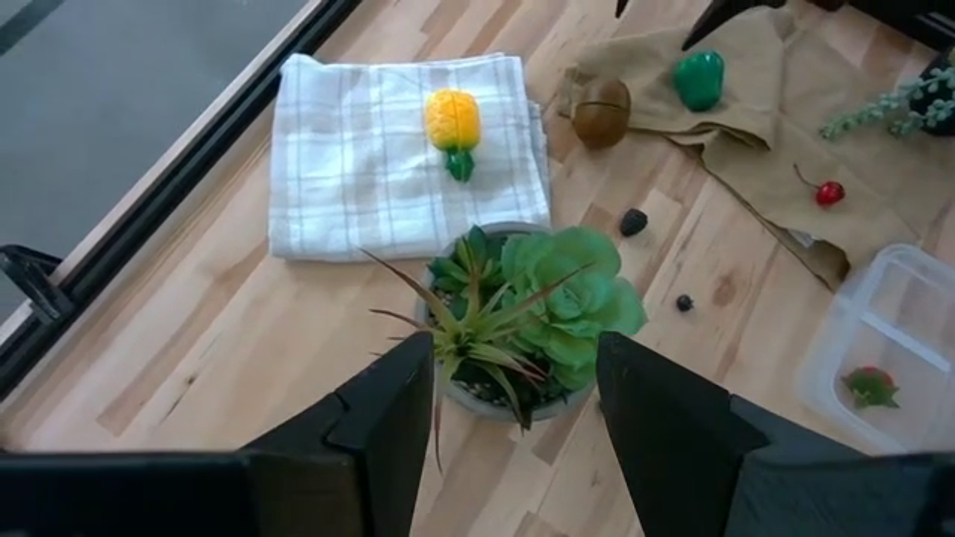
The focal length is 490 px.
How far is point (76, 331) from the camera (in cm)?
40.5
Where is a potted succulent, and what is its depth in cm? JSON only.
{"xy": [523, 291], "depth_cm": 28.4}
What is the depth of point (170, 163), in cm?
43.2
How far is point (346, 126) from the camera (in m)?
0.450
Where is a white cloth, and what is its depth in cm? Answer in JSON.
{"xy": [366, 194], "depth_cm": 43.5}
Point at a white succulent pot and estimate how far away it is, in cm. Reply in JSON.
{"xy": [505, 228], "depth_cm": 32.5}
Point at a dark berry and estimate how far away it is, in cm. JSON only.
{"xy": [634, 218], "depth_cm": 45.0}
